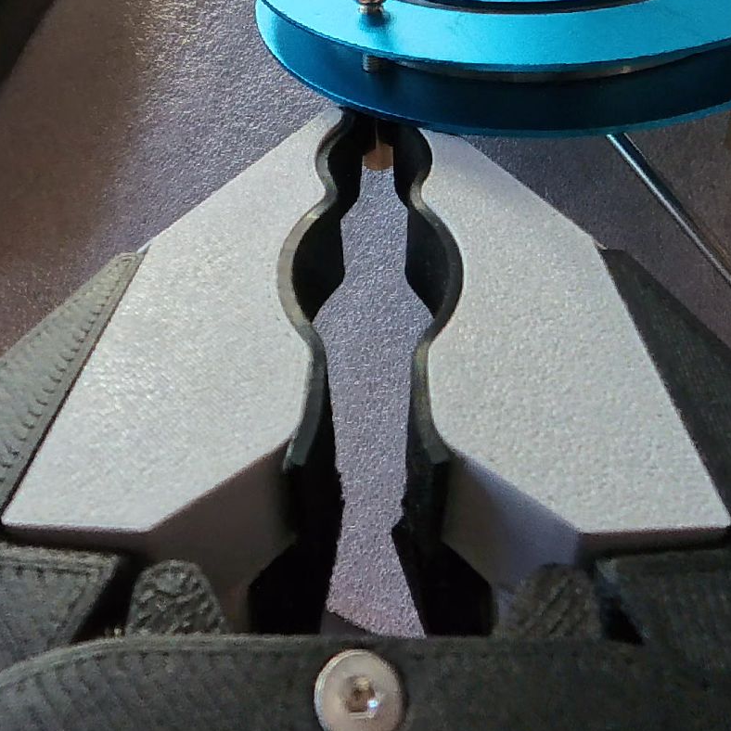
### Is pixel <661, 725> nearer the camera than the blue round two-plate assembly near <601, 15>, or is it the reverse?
Pixel <661, 725>.

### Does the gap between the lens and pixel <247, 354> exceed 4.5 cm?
Yes.

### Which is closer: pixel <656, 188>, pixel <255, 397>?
Pixel <255, 397>.

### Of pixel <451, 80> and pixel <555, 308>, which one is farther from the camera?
Pixel <451, 80>.

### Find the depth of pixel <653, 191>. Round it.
16 cm.

